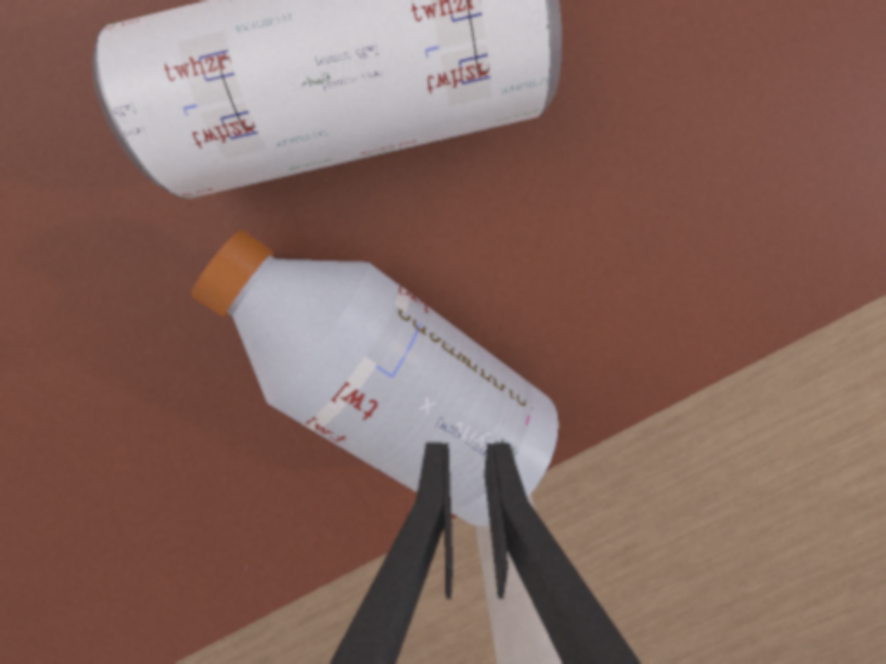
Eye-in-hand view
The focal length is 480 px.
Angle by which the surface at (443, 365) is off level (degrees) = 52 deg
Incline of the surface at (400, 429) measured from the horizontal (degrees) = 2 deg
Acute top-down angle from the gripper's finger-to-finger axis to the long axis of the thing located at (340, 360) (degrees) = 39 deg
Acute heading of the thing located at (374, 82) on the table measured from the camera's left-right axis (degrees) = 12 deg
